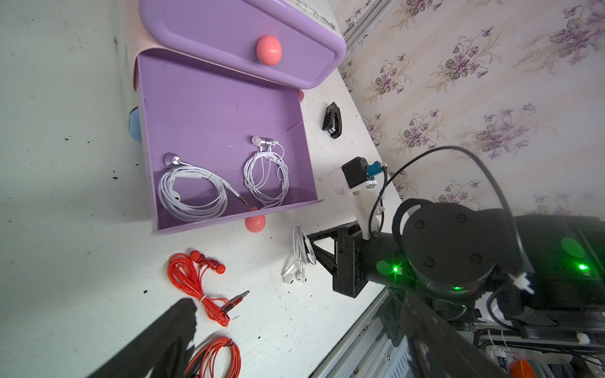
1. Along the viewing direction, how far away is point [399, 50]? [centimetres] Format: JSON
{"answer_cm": 72.1}
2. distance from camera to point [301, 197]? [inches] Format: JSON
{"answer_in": 12.7}
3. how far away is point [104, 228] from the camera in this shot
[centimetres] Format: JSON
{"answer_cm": 22.7}
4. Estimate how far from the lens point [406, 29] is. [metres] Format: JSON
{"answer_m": 0.695}
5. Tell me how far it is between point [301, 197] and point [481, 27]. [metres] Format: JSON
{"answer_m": 0.697}
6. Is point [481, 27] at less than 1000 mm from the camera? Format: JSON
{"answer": true}
